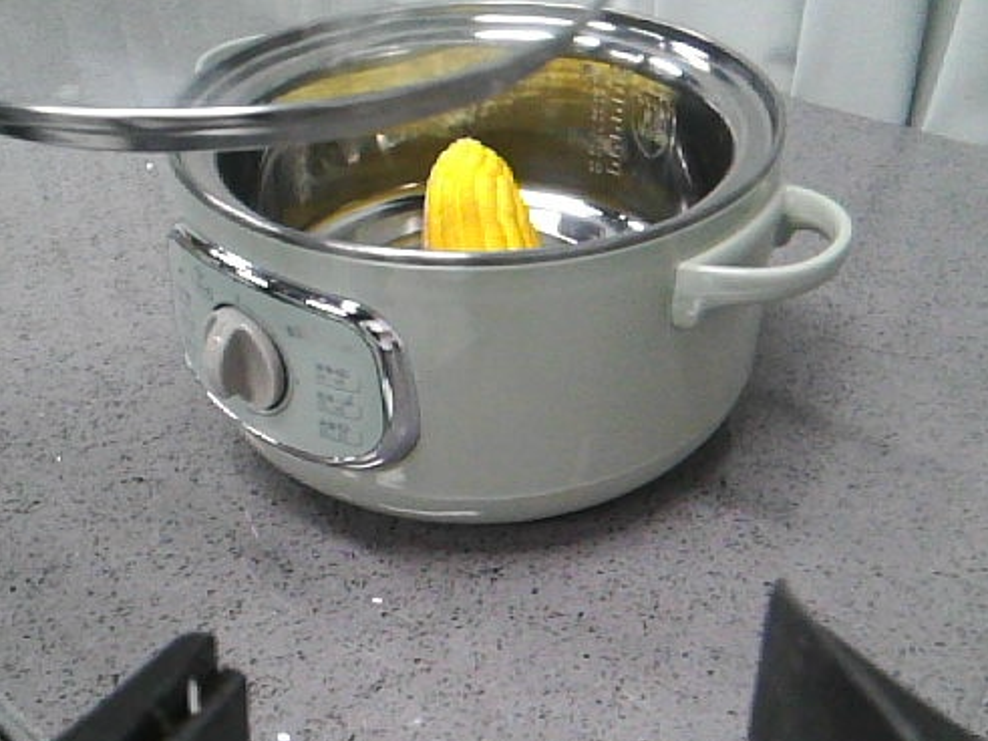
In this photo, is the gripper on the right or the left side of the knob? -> Right.
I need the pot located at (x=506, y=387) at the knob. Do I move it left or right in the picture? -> Left.
